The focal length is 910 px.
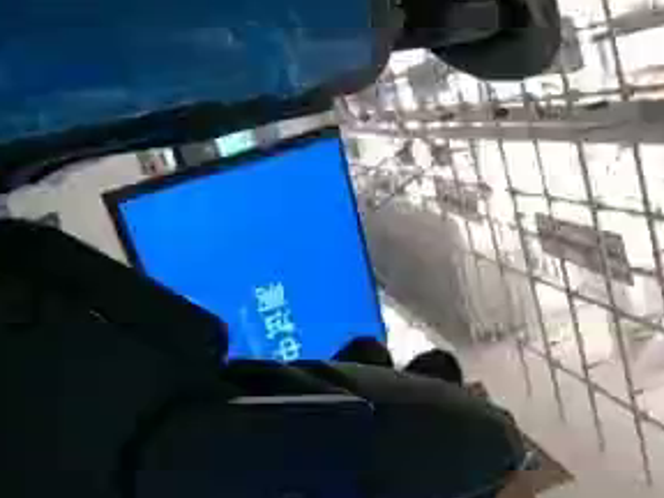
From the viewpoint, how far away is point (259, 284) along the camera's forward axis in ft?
4.868

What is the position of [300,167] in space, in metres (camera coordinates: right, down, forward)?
(-0.048, -0.131, 1.465)

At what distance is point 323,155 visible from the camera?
1.469 m

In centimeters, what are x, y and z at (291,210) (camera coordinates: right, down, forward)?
(-6.4, -6.1, 147.4)

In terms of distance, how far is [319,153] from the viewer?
4.817 ft

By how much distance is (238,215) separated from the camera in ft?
4.774

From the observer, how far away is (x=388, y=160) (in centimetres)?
656.6

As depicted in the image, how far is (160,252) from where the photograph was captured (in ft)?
4.715

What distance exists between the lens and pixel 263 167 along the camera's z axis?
57.14 inches

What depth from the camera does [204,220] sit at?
1445mm

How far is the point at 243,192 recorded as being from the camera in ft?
4.759
